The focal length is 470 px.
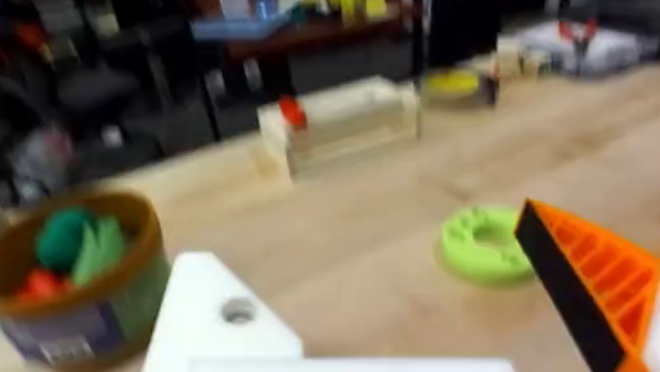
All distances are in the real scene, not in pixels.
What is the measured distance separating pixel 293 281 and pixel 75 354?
7.15 inches

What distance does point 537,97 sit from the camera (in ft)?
2.251

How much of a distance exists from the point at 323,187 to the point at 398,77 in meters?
2.664

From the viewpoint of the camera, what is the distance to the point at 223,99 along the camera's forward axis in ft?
10.009

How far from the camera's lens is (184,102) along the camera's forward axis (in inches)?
127.02

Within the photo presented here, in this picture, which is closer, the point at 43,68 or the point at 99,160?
the point at 43,68

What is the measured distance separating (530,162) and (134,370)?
0.457 metres

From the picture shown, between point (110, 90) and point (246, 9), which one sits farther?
point (110, 90)

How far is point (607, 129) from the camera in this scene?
23.32 inches

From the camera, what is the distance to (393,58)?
11.170 ft

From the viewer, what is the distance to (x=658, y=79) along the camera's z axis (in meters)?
0.696

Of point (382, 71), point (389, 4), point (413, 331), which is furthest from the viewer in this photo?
point (382, 71)

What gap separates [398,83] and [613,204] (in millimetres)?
2634

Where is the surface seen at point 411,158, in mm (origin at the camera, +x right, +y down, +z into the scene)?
(98, -33, 581)

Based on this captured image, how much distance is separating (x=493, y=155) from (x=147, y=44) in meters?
2.798

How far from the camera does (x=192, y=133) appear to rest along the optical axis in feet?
9.170

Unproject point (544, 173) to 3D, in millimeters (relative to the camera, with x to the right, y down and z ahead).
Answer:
(233, -14, 525)

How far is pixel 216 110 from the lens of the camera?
2.922m

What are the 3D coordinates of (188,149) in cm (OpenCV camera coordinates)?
(-80.4, -20.4, 261.9)

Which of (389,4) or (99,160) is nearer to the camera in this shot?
(389,4)

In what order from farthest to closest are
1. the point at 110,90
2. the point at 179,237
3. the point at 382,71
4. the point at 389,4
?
the point at 382,71 → the point at 110,90 → the point at 389,4 → the point at 179,237

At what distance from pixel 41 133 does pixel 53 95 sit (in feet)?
2.249

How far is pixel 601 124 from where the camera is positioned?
1.978 feet
